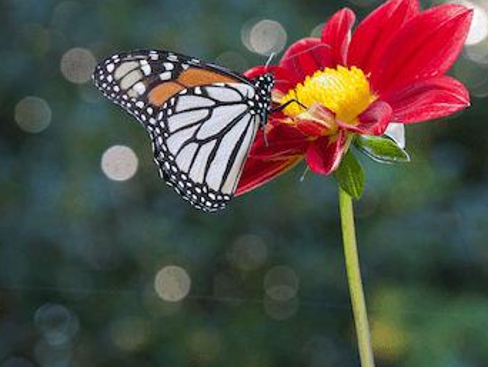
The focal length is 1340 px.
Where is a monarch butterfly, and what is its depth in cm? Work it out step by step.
Location: (190, 117)
Opposite edges: (119, 53), (241, 166)
Size in pixels = √((241 - 119)² + (166 - 53)²) = 166 px
Real size ≈ 5.3 cm
Distance = focal length · real size / size in pixels = 1340 · 5.3 / 166 = 42.8 cm
